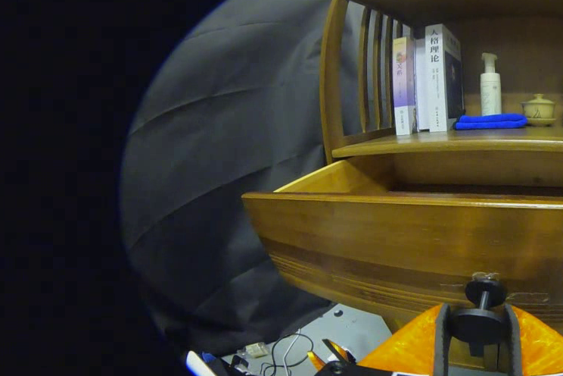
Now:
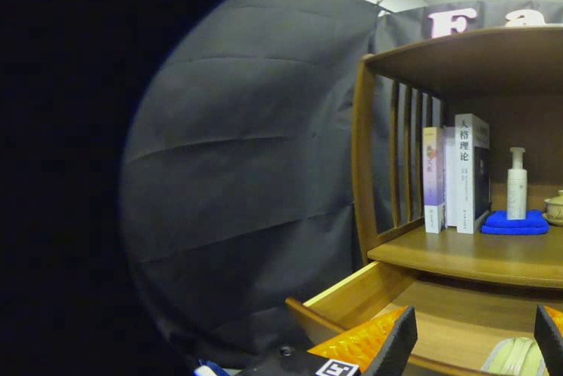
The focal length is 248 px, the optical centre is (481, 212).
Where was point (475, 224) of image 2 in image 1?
[449, 122]
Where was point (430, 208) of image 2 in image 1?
[400, 110]
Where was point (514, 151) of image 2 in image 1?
[486, 58]
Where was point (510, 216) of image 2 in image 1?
[485, 114]
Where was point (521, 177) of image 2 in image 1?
[495, 79]
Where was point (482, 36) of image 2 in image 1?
out of view
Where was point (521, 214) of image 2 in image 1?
[496, 111]
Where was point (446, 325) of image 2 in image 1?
hidden
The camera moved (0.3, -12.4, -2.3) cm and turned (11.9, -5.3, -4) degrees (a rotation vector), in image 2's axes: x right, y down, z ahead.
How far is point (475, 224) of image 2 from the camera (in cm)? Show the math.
Match in image 1: (449, 122)
Lens distortion: too large to triangulate
Estimated depth ≈ 50.5 cm
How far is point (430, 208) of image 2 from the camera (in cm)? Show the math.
Match in image 1: (400, 110)
Lens distortion: too large to triangulate
Estimated depth ≈ 48.8 cm
